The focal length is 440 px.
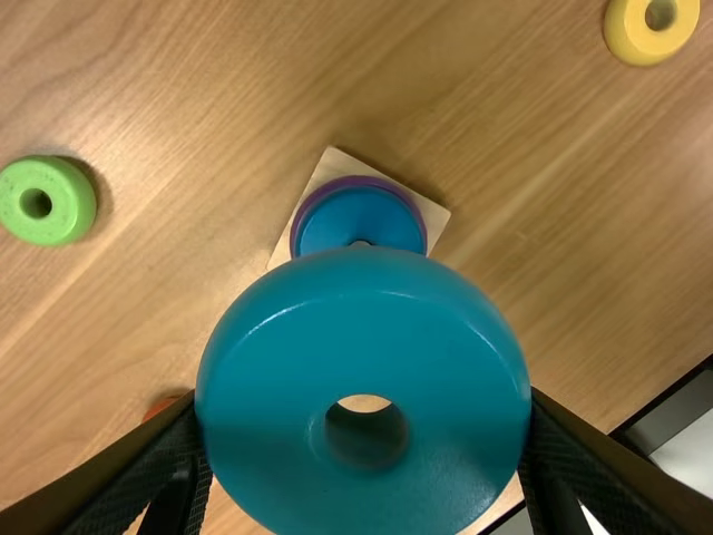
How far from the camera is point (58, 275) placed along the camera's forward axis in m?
0.275

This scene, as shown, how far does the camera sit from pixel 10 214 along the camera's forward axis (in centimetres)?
24.6

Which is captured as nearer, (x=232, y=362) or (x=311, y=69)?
(x=232, y=362)

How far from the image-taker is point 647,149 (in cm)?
27.8

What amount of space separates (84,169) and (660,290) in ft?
1.264

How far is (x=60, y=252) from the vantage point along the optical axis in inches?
10.69

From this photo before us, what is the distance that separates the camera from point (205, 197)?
26.9 centimetres

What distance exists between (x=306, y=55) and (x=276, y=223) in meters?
0.101

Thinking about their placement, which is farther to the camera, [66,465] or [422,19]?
[66,465]

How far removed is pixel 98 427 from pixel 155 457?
11.52 inches

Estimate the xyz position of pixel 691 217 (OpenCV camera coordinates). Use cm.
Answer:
(22.3, -3.2, 29.0)

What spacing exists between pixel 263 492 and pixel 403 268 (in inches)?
1.84

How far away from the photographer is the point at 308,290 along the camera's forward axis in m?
0.067

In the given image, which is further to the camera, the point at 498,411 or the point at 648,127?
the point at 648,127

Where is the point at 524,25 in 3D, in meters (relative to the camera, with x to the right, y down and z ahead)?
(0.098, -0.143, 0.257)

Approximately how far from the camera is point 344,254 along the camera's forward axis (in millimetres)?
74

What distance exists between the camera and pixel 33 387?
0.955 feet
